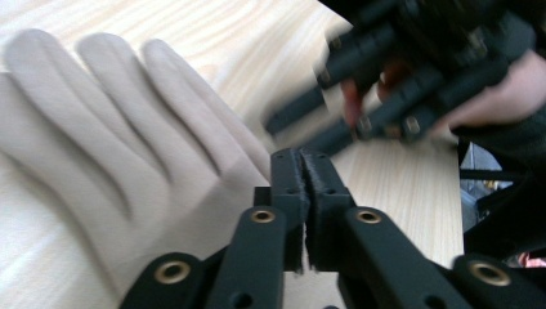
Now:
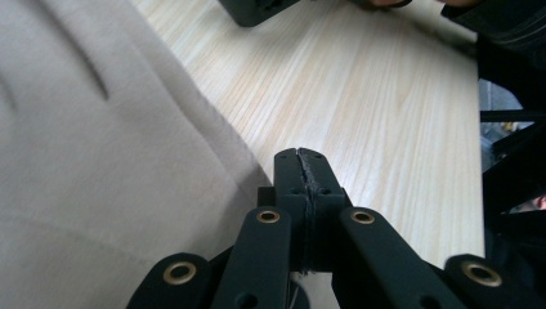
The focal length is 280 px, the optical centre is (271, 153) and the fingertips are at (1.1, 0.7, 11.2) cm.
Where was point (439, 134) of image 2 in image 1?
[429, 202]
